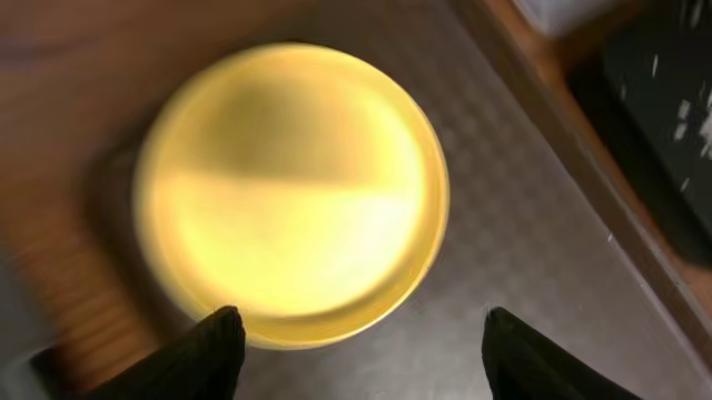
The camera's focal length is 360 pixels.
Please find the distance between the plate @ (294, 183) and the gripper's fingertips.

~15.5 cm

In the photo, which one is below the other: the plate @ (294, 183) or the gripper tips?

the gripper tips

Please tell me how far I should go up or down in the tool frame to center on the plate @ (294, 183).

2.3 cm down

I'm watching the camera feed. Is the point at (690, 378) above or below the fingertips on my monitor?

below

